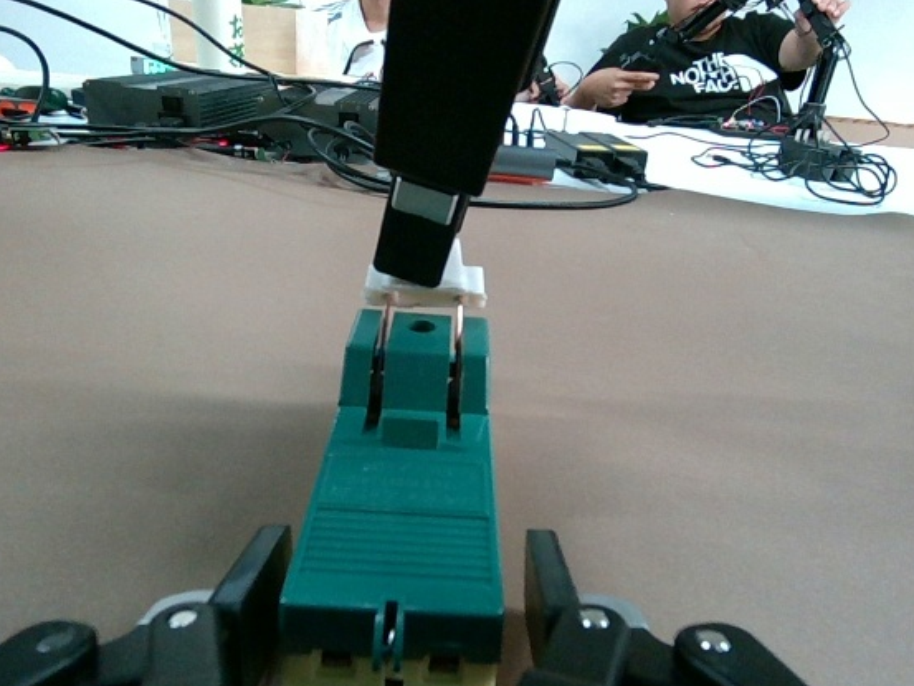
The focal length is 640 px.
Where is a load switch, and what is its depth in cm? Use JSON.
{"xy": [399, 506], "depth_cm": 14.4}
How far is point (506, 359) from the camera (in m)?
0.278
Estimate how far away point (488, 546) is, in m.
0.135
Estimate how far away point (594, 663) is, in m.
0.101
